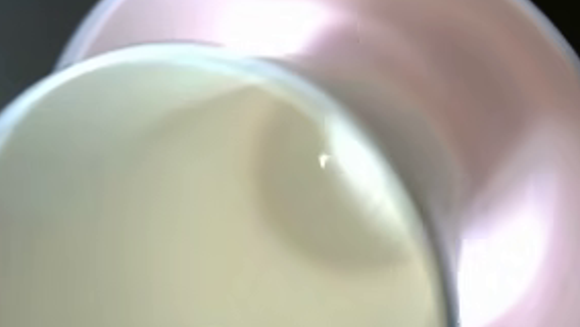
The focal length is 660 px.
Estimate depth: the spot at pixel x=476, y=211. ~14.0 cm
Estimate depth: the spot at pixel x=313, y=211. ~16.2 cm
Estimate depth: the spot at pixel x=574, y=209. ~11.6 cm
